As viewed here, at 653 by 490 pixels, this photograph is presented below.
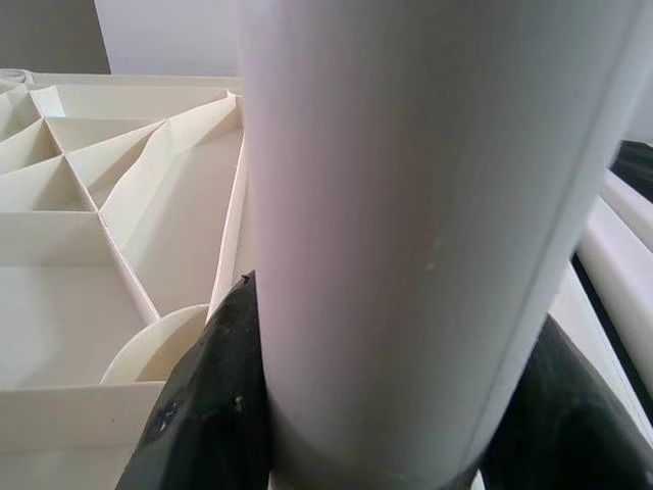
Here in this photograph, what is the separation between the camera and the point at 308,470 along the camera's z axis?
61mm

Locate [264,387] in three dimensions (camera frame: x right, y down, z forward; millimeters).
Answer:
(-9, 22, 63)

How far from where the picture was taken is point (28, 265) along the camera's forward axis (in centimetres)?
18.9

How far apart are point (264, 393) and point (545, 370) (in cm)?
4.2

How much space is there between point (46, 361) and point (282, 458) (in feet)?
0.422

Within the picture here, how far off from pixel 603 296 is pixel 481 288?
8.94 inches

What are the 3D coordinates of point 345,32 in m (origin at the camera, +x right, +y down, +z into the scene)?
(0.002, -0.024, 0.047)

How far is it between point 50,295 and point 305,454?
0.165 metres

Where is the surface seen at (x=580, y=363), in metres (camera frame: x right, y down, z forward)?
(0.038, 0.019, 0.062)

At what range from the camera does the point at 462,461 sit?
0.060 metres

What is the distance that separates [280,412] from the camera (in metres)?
0.061

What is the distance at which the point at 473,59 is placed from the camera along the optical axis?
0.150ft

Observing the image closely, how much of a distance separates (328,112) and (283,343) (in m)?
0.031

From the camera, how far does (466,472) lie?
0.203ft

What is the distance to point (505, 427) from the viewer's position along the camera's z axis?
6.0cm

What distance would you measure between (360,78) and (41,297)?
7.26 inches

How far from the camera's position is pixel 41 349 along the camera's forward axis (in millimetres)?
155

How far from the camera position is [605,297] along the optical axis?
23.5 cm
